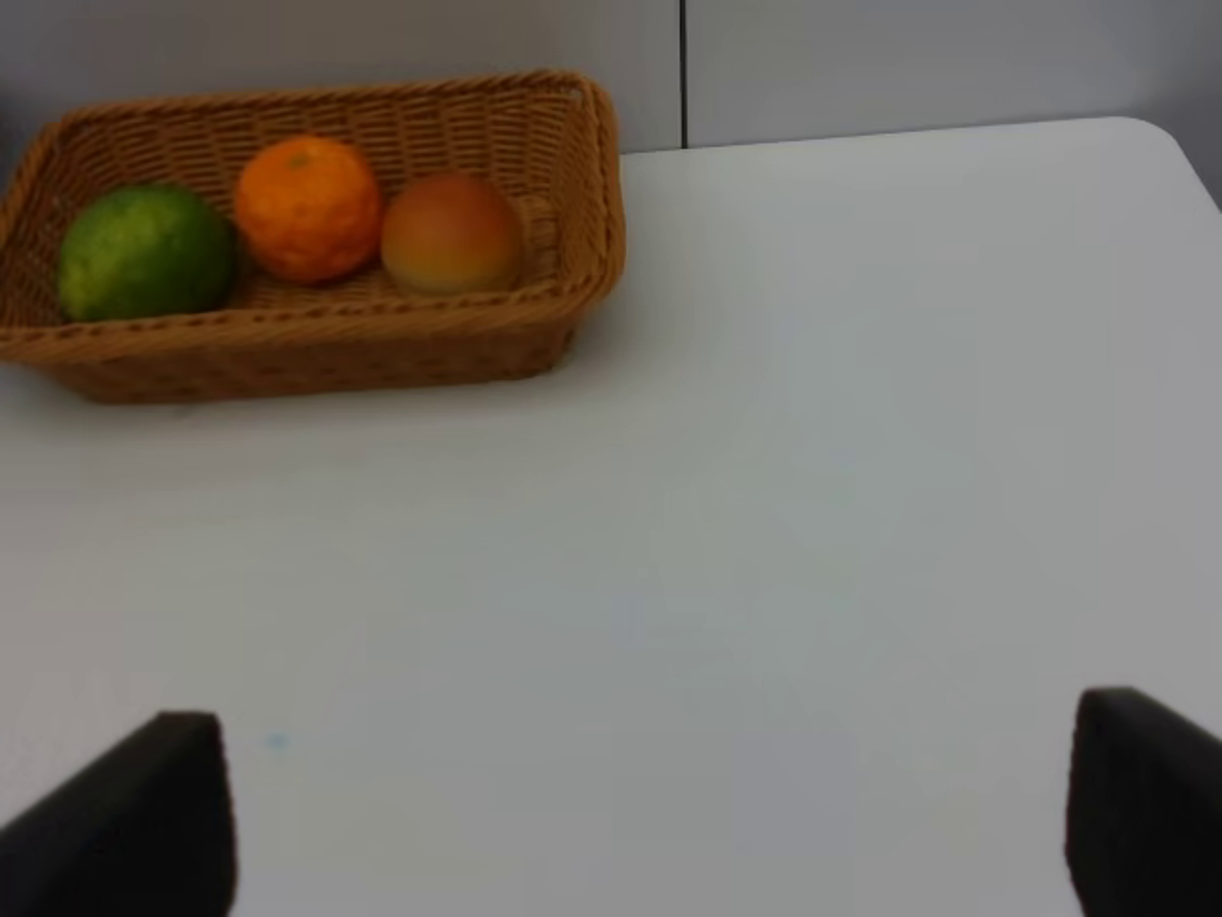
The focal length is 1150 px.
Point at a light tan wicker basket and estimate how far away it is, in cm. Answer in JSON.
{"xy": [306, 344], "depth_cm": 49.5}
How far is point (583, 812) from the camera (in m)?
0.402
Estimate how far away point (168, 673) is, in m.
0.455
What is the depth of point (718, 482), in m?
0.502
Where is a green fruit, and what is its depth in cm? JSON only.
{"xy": [142, 251], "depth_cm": 53.2}
